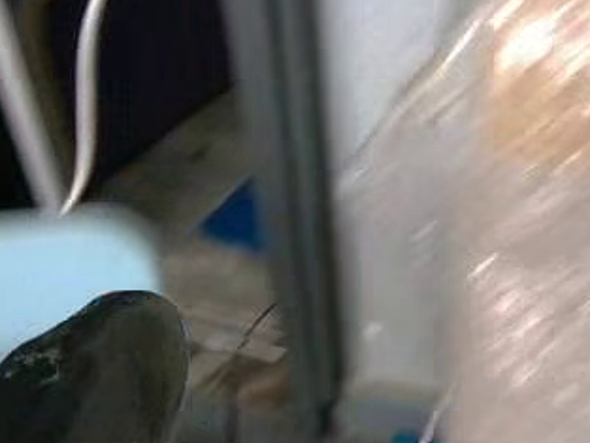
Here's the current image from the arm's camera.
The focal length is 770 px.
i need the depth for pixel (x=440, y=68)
Approximately 21.7 centimetres.
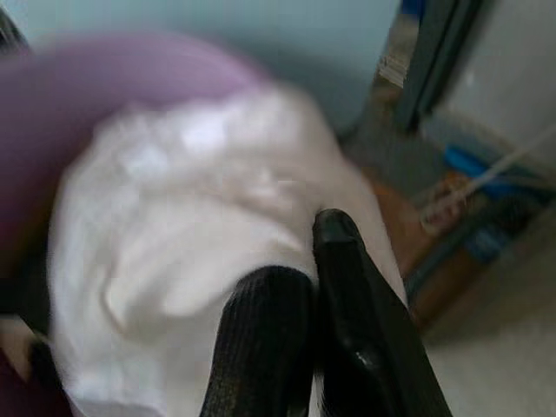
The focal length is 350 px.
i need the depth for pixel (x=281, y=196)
Approximately 9.6 centimetres.
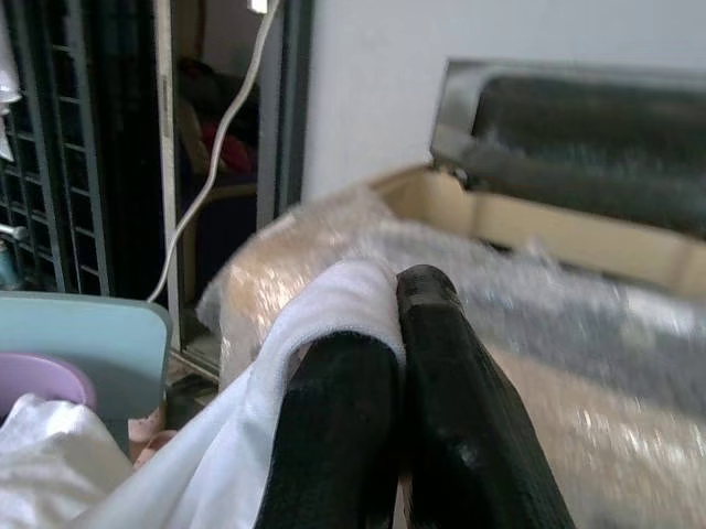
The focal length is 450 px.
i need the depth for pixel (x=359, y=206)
Approximately 44.7 centimetres.
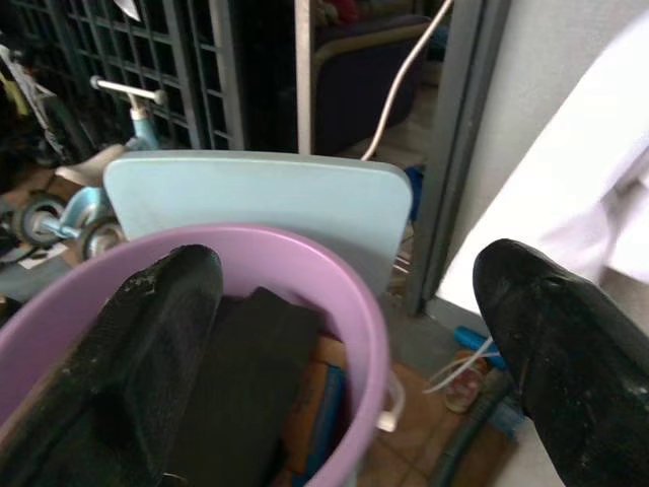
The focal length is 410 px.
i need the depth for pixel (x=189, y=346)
Approximately 8.2 centimetres.
